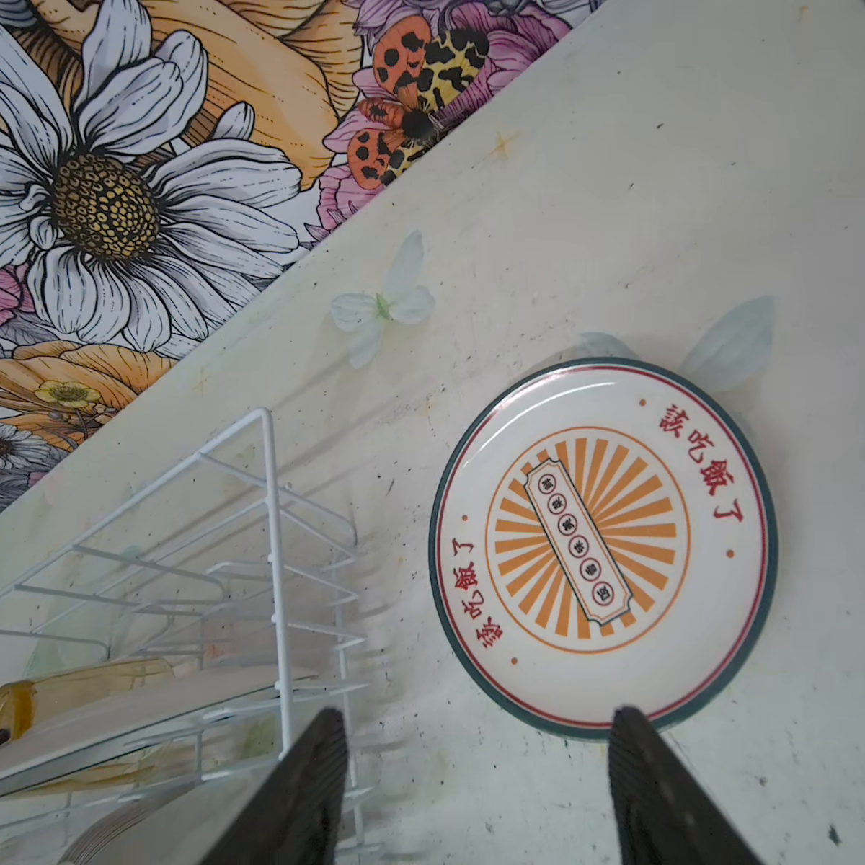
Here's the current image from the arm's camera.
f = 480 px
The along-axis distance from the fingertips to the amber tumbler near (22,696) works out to 6.0 inches.
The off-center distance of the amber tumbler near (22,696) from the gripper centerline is 11.3 inches to the left.
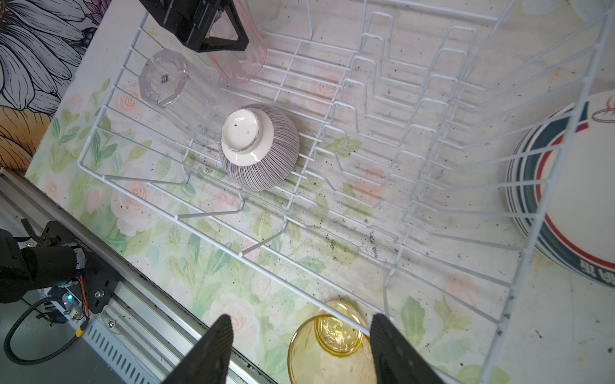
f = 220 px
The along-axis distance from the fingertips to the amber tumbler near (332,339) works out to 4.4 inches.
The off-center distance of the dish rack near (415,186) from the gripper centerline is 5.9 inches to the right.
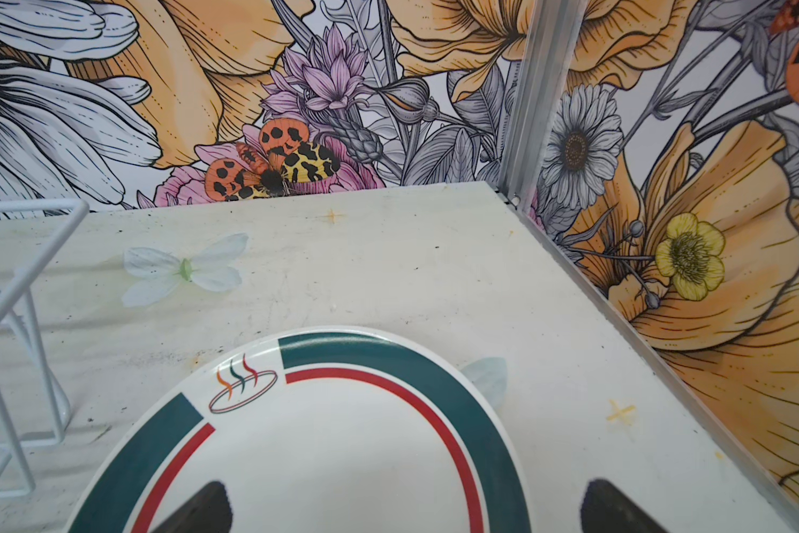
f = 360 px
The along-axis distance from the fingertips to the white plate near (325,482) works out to 2.1 inches.
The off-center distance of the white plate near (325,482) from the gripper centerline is 1.4 inches to the left.
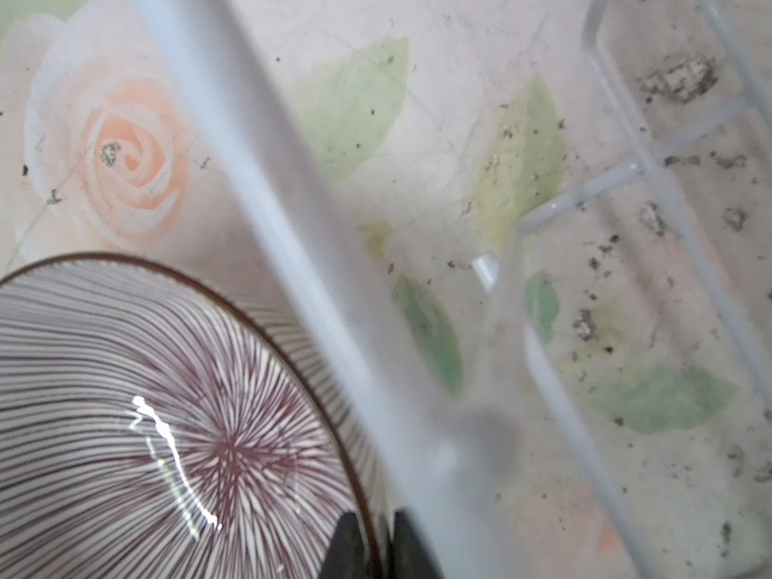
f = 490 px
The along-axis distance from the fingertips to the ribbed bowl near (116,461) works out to 1.3 inches.
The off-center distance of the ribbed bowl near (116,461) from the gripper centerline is 2.7 inches to the left.
